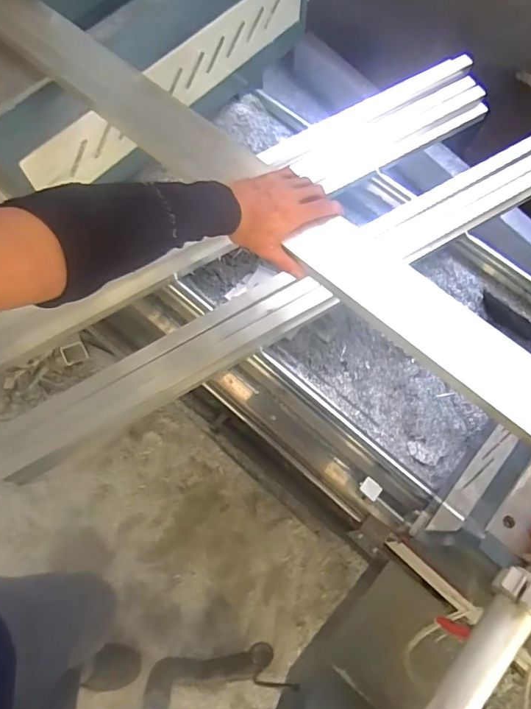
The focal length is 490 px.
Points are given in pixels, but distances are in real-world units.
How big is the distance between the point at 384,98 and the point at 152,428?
0.99 meters

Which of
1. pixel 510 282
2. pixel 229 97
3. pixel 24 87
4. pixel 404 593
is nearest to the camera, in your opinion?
pixel 24 87

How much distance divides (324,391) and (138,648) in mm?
813

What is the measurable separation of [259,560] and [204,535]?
6.13 inches

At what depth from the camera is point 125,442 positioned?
135.7 cm

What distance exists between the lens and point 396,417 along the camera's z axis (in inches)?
34.23

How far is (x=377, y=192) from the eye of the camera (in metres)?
0.99

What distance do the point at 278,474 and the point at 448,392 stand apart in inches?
17.24

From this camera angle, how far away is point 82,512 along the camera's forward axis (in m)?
1.30

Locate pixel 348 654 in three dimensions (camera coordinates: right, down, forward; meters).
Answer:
(0.142, 0.508, 0.838)

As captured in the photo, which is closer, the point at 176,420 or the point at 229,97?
the point at 229,97

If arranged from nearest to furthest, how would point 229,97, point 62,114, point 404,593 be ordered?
point 62,114
point 404,593
point 229,97

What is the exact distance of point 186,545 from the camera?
1.28 m

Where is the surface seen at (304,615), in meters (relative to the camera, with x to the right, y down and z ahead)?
(0.098, 0.652, 1.241)

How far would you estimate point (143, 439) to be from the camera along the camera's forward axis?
136.1 centimetres

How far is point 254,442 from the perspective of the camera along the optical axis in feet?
3.68

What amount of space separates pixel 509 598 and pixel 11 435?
2.164ft

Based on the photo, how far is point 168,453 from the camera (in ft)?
4.45

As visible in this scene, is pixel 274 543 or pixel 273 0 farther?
pixel 274 543

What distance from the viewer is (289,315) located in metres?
0.82

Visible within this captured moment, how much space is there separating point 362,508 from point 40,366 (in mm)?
968

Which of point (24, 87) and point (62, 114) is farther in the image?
point (62, 114)

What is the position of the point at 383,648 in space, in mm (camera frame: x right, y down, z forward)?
(197, 489, 823)
